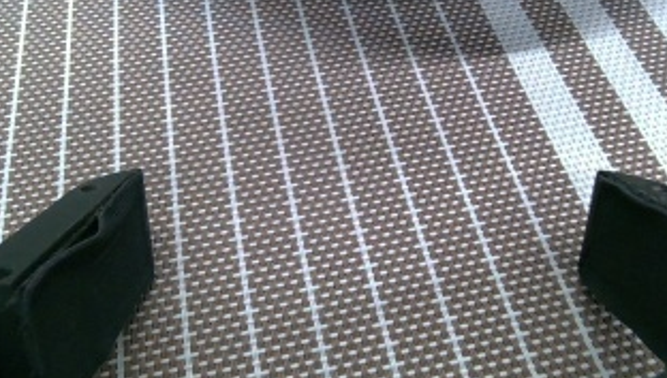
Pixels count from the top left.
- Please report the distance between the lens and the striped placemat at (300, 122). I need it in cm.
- I'd estimate 11.3 centimeters.
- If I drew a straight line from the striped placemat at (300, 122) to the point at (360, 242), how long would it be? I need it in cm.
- About 3.3 centimeters, straight-line.
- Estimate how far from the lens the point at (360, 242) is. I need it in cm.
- I'd say 10.1 centimeters.
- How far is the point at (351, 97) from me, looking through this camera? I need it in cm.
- Looks like 11.6 centimeters.
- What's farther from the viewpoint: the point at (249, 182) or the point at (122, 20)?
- Looks like the point at (122, 20).
